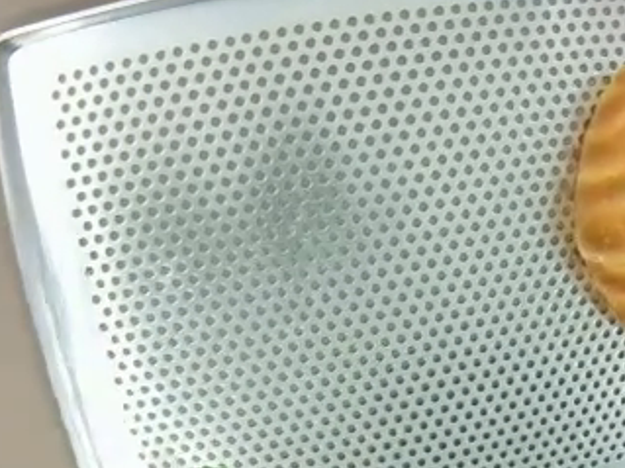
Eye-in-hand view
(1) Tell me the distance from the viewpoint to point (269, 79). [inches]
Solution: 12.7 inches.
(2) Work out how far point (128, 435) is from the camera's viewpoint. [inches]
Solution: 13.7 inches.
(3) I want to know how far point (208, 18) is from the camera. [inches]
Solution: 12.5 inches.
